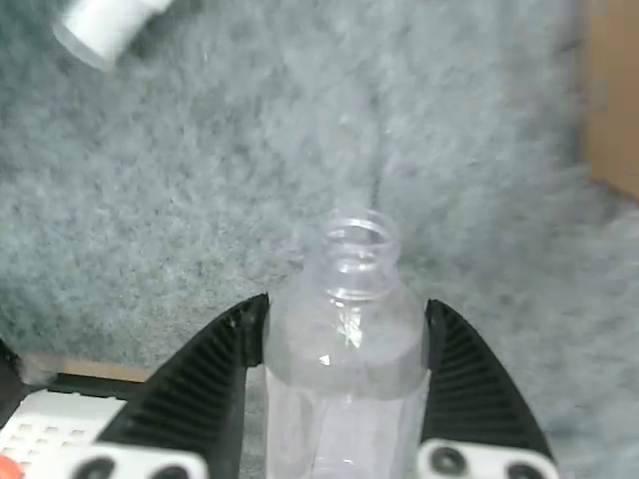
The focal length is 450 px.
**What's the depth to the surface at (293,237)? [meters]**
Roughly 0.17 m.

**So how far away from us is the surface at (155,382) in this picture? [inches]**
Its depth is about 4 in.

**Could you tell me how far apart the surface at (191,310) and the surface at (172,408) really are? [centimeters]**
~10 cm

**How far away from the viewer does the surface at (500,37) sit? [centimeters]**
I'd estimate 15 cm.

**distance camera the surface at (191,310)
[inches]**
Depth: 7 in.

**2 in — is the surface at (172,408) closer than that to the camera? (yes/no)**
No

